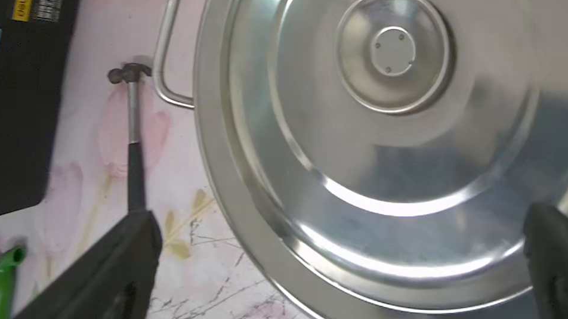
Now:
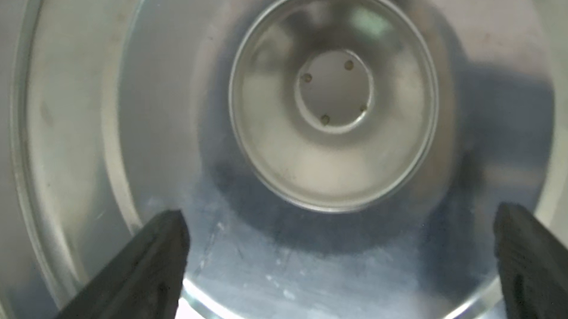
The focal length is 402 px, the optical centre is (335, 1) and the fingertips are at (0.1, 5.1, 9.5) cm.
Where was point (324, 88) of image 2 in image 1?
[387, 51]
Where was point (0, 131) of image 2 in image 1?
[214, 86]
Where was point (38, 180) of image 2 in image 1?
[234, 112]
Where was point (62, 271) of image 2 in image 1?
[246, 164]
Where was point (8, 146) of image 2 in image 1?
[215, 96]
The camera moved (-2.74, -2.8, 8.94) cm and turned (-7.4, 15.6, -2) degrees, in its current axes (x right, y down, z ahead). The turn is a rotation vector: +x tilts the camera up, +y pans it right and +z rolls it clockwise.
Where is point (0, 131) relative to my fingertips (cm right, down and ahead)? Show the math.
Match in image 1: (214, 86)
Lens distortion: small
Corrected for the turn = (214, 86) rotated by (7.4, -15.6, 2) degrees = (82, 33)
Shift in y = 33 - 131 = -98 px
Pixels from centre = 33 - 1 = 32 px
Depth = (focal length * move down - pixels from centre * move ahead) / shift = (402 * (-2.8) - 32 * 8.94) / (-98) = (-1125.6 - 286.08) / (-98) = -1411.68 / (-98) = 14.4 cm
Right of the camera: about -12.0 cm
Down from the camera: about 4.4 cm
Offset = (right, down, depth) - fingertips = (-12.0, 4.4, 14.4) - (0.1, 5.1, 9.5) = (-12.1, -0.7, 4.9) cm
Would the fingertips close on that exact spot? no
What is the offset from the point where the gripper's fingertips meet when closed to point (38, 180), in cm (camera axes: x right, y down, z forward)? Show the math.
Match in image 1: (234, 112)
Lens distortion: small
Corrected for the turn = (234, 112) rotated by (7.4, -15.6, 2) degrees = (107, 61)
Shift in y = 61 - 180 = -119 px
Pixels from centre = 61 - 1 = 60 px
Depth = (focal length * move down - pixels from centre * move ahead) / shift = (402 * (-2.8) - 60 * 8.94) / (-119) = (-1125.6 - 536.4) / (-119) = -1662 / (-119) = 14.0 cm
Right of the camera: about -10.4 cm
Down from the camera: about 5.8 cm
Offset = (right, down, depth) - fingertips = (-10.4, 5.8, 14.0) - (0.1, 5.1, 9.5) = (-10.5, 0.7, 4.5) cm
Would the fingertips close on that exact spot? no
